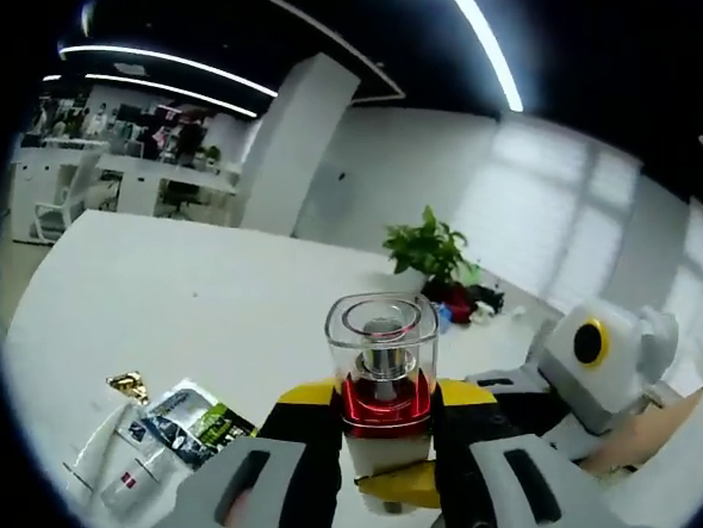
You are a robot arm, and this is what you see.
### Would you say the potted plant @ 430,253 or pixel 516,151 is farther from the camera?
pixel 516,151

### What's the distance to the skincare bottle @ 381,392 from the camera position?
7.8 centimeters

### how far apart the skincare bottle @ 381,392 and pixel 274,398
32.6 centimeters

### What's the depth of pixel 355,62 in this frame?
240.3 centimeters

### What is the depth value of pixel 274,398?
33.1 centimeters

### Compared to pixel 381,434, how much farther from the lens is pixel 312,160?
266.9 centimeters

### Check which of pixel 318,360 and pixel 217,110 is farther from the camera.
pixel 217,110

